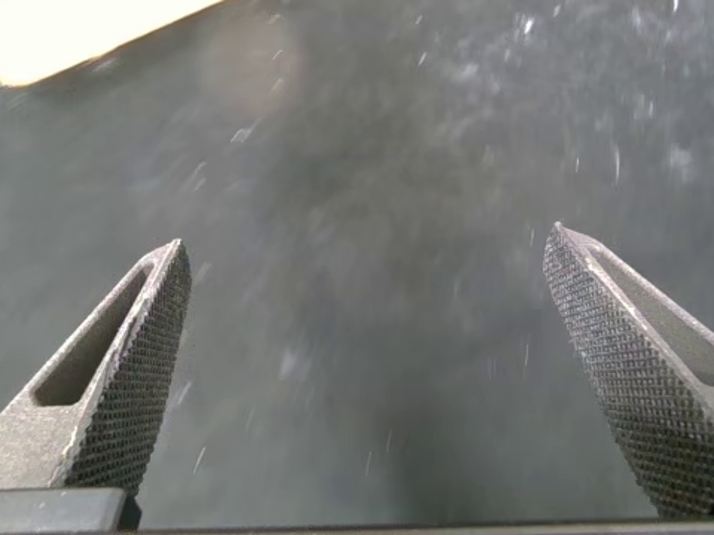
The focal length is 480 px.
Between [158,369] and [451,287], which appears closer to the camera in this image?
[158,369]

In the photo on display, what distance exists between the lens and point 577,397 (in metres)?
0.309

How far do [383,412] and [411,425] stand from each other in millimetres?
19

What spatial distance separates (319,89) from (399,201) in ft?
0.318

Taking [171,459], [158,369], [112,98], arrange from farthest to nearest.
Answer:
[112,98] → [171,459] → [158,369]

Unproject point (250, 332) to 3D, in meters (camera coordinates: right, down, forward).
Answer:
(-0.069, 0.042, 0.307)

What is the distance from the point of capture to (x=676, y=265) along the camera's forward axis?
0.323 metres

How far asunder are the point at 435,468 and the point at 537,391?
8.1 centimetres

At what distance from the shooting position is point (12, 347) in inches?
11.78

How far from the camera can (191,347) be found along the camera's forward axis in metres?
0.304

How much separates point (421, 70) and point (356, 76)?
0.046 m

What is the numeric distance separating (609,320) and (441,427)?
223 mm

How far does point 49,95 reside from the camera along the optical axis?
326 millimetres

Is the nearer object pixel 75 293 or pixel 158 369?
pixel 158 369

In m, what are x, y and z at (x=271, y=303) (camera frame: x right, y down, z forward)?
(-0.056, 0.024, 0.310)

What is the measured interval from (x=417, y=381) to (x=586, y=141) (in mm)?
198

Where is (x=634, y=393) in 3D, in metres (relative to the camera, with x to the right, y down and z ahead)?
(0.051, 0.023, 0.091)

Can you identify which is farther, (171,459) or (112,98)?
(112,98)

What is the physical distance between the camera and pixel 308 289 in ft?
1.024

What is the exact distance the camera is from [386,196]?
323mm

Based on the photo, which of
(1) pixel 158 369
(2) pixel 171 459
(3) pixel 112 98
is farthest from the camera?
(3) pixel 112 98

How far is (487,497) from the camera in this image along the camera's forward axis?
0.299 metres

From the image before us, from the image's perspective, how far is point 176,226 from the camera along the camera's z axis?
0.315 m
